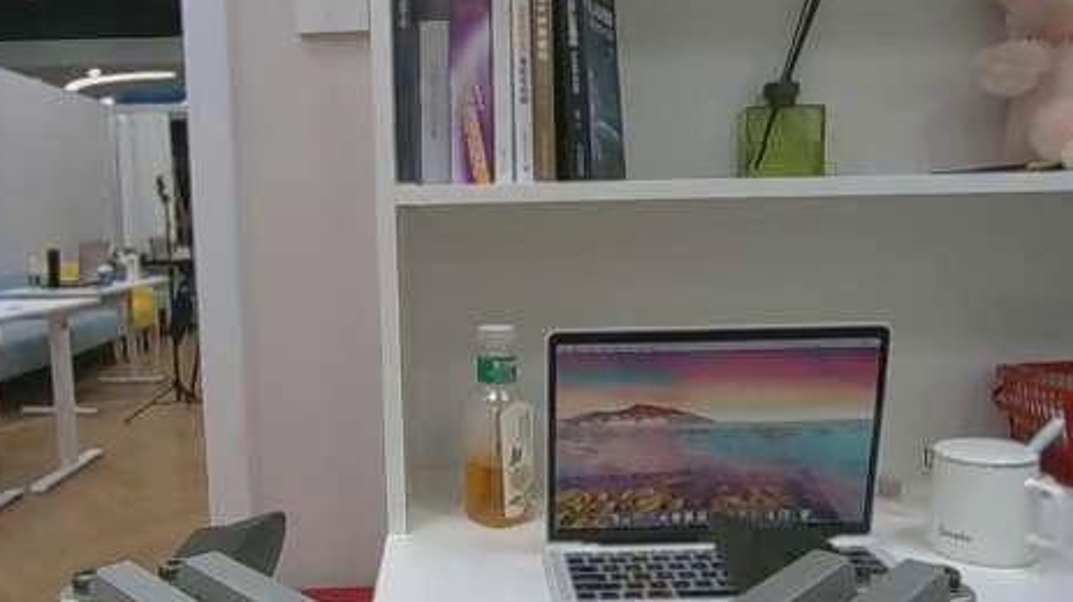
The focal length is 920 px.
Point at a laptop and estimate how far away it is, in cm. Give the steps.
Pixel: (712, 464)
Endpoints: (548, 465), (874, 465)
Size in the image = 874 − 548 = 326 px
True size ≈ 29.6 cm
Depth = focal length × true size ÷ size in the image = 920 × 29.6 ÷ 326 = 83.5 cm
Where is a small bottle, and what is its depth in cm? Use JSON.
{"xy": [499, 441], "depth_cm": 91.2}
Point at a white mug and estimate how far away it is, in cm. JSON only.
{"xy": [988, 498], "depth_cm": 78.8}
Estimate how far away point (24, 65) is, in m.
5.592
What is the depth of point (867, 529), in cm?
84.0
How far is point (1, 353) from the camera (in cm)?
489.9
